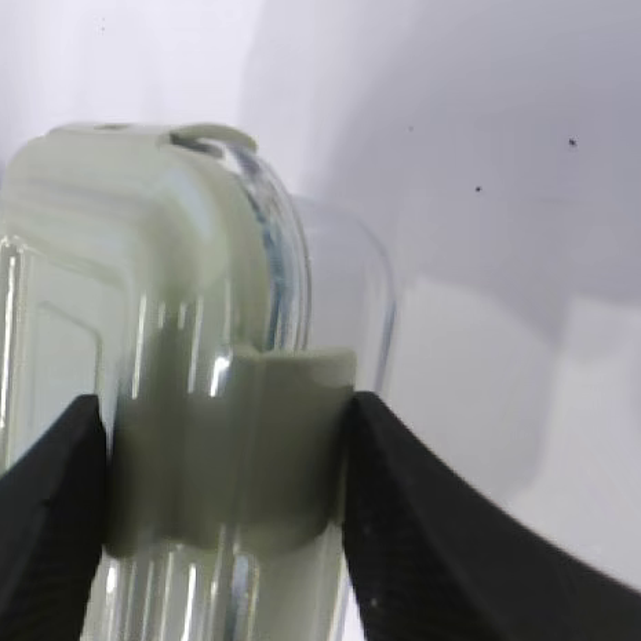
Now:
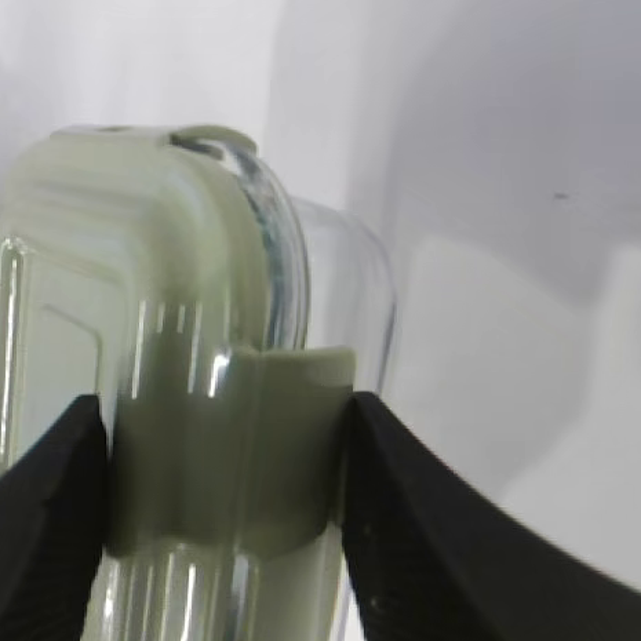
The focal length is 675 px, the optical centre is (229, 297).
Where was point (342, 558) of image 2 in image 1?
moved
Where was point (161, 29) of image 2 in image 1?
[124, 25]
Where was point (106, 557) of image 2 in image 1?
moved
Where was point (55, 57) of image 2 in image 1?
[22, 49]
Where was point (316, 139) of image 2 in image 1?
[266, 138]
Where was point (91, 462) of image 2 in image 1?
on the gripper
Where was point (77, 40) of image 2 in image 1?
[44, 33]
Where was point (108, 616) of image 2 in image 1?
moved
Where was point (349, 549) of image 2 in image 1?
on the gripper
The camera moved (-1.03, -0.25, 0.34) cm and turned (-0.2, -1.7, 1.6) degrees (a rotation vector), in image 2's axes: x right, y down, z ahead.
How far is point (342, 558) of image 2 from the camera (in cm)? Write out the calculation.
Same point in image 1: it moved, so can't triangulate
Estimated depth ≈ 11.6 cm
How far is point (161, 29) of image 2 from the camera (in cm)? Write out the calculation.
Same point in image 1: (124, 25)
Lens distortion: small
With the camera's turn undone = (124, 25) rotated by (0.2, 1.7, -1.6) degrees = (137, 26)
Shift in x = 137 − 161 = -24 px
Pixels from centre = 137 − 229 = -92 px
Depth = (focal length × move right − pixels from centre × move ahead) / shift = (675 × (-1.03) − (-92) × 0.34) / (-24) = (-695.25 − (-31.28)) / (-24) = -663.97 / (-24) = 27.7 cm
